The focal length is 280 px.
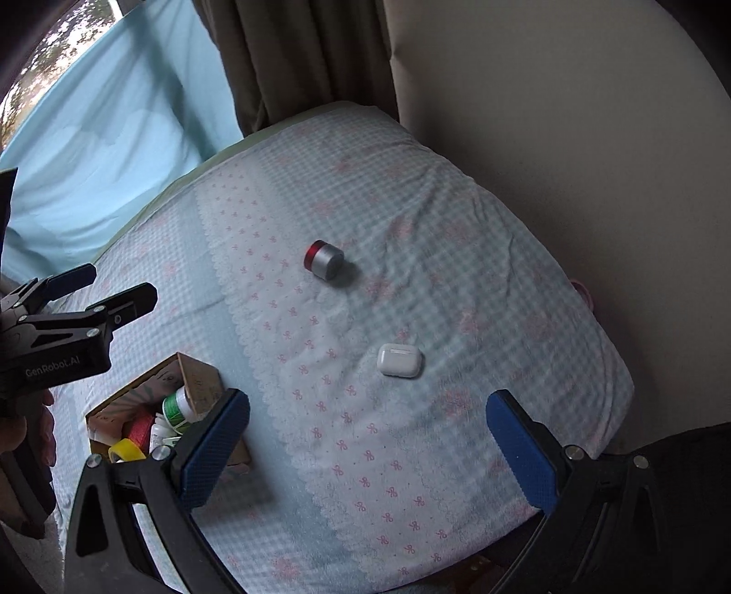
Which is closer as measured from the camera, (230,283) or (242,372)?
(242,372)

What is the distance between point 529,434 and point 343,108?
0.83 metres

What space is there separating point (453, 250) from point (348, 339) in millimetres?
218

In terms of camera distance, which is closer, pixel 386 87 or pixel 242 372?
pixel 242 372

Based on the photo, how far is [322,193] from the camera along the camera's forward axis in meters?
0.51

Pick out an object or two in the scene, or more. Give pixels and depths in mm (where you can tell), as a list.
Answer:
- brown curtain (297,60)
- pale blue checked cover (457,283): 408 mm
- beige wall (571,137): 328 mm
- white earbud case (399,360): 367 mm

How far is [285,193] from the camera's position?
0.52 metres

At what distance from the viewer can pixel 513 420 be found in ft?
0.29

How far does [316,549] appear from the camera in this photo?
287 mm

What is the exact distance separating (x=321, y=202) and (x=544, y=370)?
0.48m

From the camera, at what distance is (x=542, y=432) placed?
76 millimetres

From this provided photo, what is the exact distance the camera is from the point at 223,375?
408 millimetres

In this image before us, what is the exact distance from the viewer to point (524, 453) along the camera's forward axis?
0.08 metres

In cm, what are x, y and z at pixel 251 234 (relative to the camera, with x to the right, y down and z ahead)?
(-22.2, -15.2, 49.6)

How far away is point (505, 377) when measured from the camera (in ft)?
1.13

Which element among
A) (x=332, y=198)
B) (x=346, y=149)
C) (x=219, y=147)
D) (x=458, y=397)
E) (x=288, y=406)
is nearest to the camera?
(x=458, y=397)

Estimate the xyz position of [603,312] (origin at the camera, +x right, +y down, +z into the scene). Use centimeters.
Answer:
(52.1, 0.0, 44.9)

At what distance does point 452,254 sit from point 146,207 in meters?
0.84
